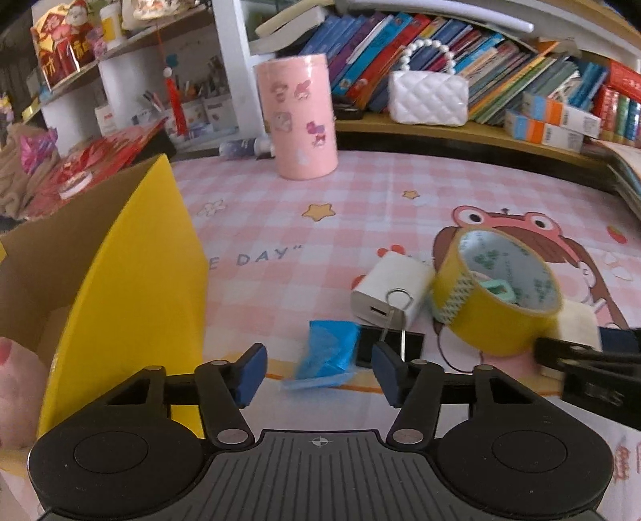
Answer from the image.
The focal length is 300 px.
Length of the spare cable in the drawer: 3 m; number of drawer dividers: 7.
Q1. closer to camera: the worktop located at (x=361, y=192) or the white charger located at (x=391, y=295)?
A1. the white charger

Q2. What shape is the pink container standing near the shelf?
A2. A tall cylinder

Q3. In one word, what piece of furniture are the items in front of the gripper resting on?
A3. Desk

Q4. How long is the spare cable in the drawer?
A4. The spare cable in the drawer is 3 m long.

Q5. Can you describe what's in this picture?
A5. A black gripper faces a cluttered desk with a pink checked cover, holding a yellow box, a roll of yellow tape, a white charger, a small blue packet and a pink cup, with shelves of books behind.

